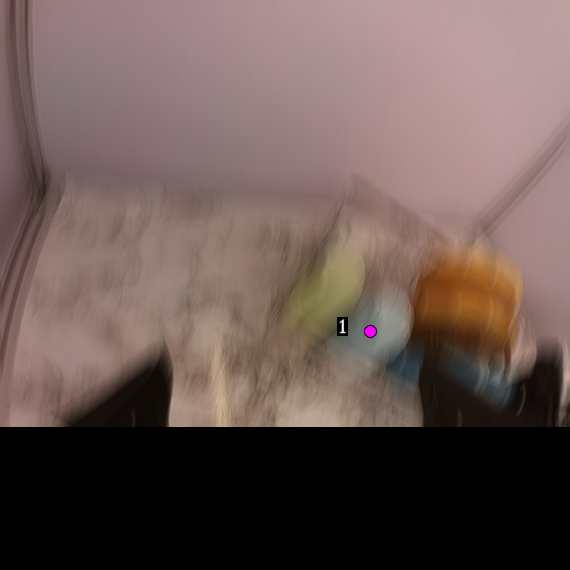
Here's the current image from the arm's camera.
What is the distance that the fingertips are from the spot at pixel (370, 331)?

25.2 cm

